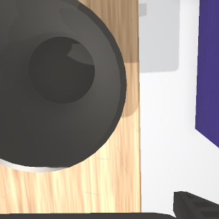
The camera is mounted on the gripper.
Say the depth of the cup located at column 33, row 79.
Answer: 0.222 m
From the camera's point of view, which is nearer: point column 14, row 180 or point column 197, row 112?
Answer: point column 14, row 180
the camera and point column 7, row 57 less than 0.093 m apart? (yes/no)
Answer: no
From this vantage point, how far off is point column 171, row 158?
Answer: 1.047 m
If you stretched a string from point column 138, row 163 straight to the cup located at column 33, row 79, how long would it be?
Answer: 0.123 m
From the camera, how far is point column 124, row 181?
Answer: 0.251 m
